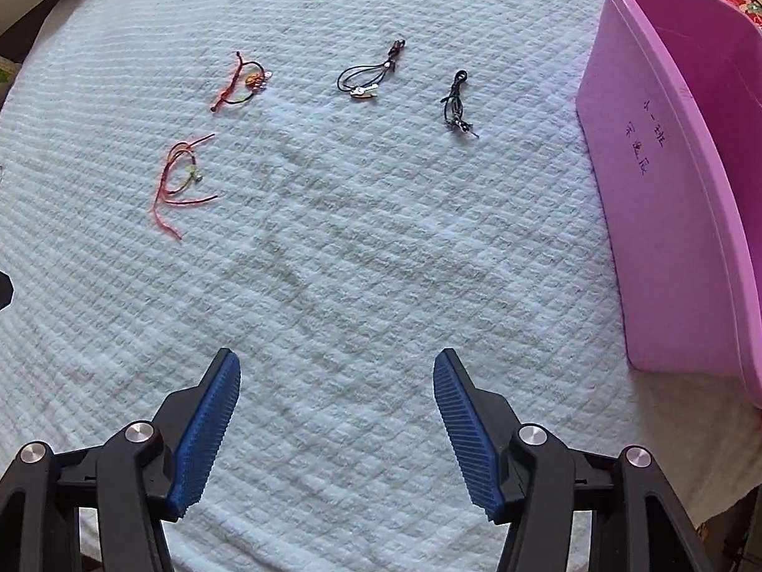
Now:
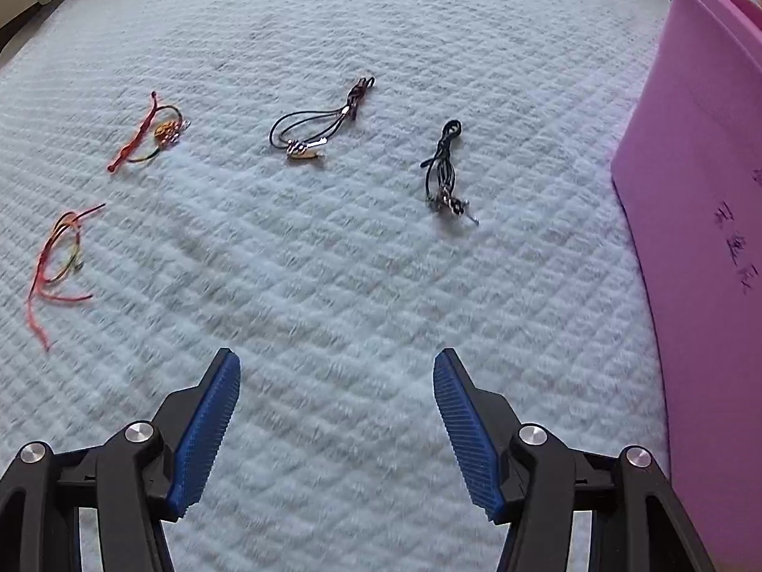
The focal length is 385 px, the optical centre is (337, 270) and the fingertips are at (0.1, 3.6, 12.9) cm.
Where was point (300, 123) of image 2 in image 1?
[357, 74]
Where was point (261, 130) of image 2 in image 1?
[329, 78]
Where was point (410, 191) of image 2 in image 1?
[434, 117]
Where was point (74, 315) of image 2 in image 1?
[200, 212]
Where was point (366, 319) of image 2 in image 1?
[412, 194]
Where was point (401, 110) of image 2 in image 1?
[425, 64]
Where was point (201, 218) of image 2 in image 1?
[298, 138]
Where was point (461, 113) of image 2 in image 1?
[467, 65]
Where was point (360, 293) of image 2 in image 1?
[407, 179]
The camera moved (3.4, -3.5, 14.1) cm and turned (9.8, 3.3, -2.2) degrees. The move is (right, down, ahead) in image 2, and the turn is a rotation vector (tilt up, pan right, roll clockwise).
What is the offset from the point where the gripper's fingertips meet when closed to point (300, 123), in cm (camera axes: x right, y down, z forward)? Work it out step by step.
In image 1: (357, 74)
Lens distortion: too large to triangulate
Depth: about 28.5 cm
Right of the camera: about -2.9 cm
Down from the camera: about -11.4 cm
From the fingertips = (right, down, depth) - fingertips = (-2.9, -11.4, 28.5) - (0.1, 3.6, 12.9) = (-3.0, -15.0, 15.6) cm
Is that point where the fingertips would close? no
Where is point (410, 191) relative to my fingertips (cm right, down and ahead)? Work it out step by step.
In image 1: (434, 117)
Lens distortion: small
Corrected for the turn = (434, 117) rotated by (-9.8, -3.3, 2.2) degrees = (411, 194)
Parallax in y = 194 - 191 = 3 px, too small to triangulate
Depth: about 25.0 cm
Right of the camera: about 4.9 cm
Down from the camera: about -5.2 cm
From the fingertips = (right, down, depth) - fingertips = (4.9, -5.2, 25.0) - (0.1, 3.6, 12.9) = (4.8, -8.8, 12.1) cm
Is that point where the fingertips would close? no
